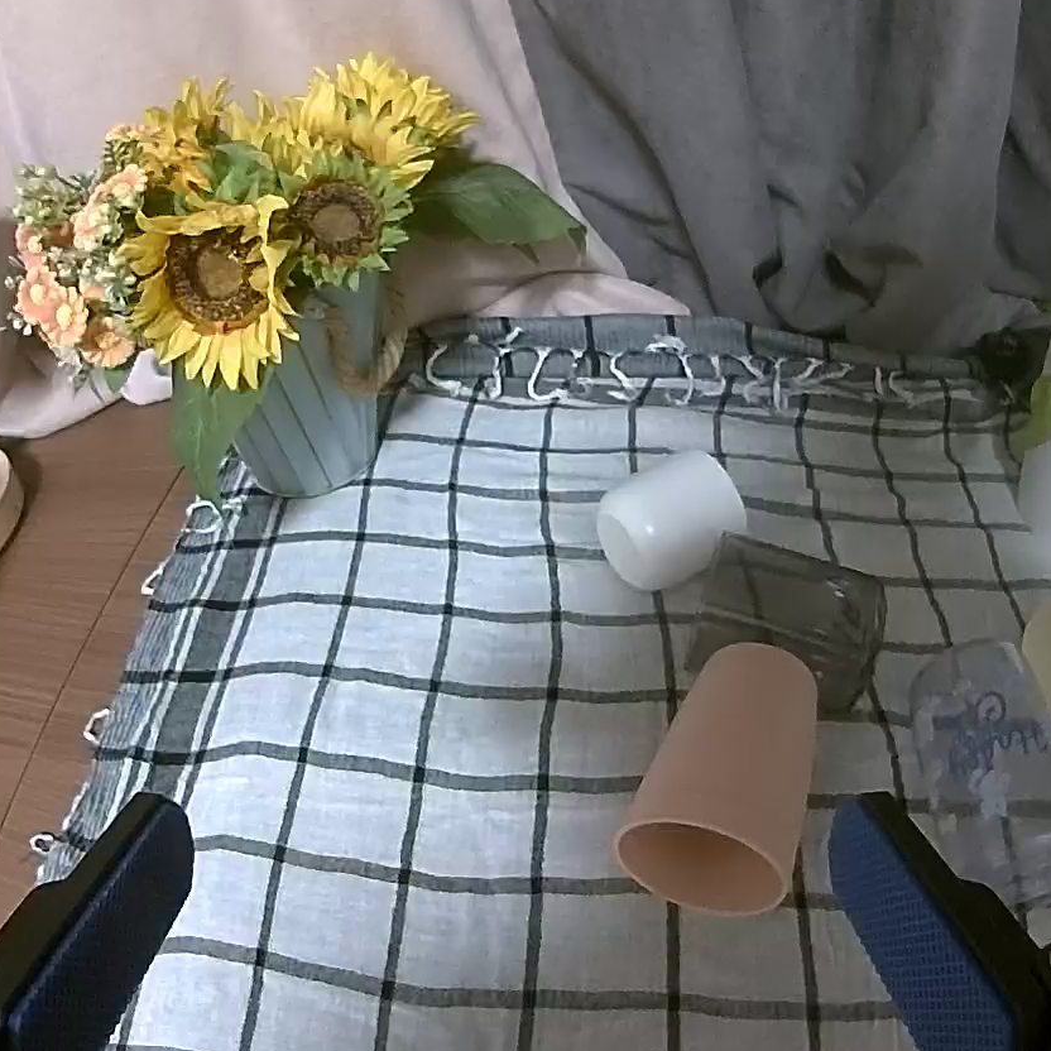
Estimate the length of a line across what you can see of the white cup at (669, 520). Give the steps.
Real size: about 8.1 cm
Opposite edges: (608, 559), (733, 482)
Apparent size = sqrt((733 - 608)^2 + (559 - 482)^2) = 147 px
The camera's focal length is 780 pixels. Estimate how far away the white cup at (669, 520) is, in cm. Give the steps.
Depth = focal length * real size / apparent size = 780 * 8.1 / 147 = 43.0 cm
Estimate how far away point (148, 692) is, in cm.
40.6
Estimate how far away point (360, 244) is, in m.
0.336
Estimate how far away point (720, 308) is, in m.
0.552
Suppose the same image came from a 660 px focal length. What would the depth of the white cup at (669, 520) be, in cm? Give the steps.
Depth = focal length * real size / apparent size = 660 * 8.1 / 147 = 36.4 cm
